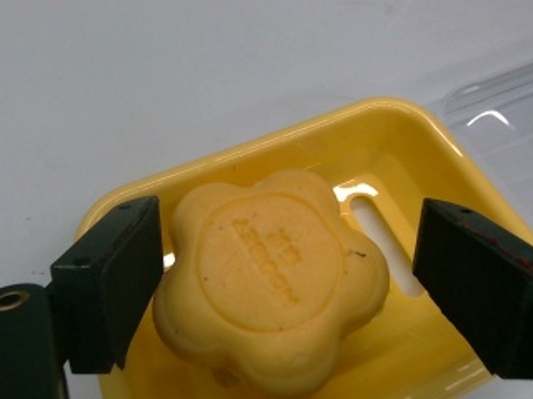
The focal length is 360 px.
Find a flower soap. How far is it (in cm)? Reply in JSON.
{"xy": [272, 291], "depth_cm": 9.0}
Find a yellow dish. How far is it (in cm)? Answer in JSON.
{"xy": [402, 150], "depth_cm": 13.6}
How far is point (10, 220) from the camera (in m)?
0.149
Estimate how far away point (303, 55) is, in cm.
19.1
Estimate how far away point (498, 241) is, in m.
0.073
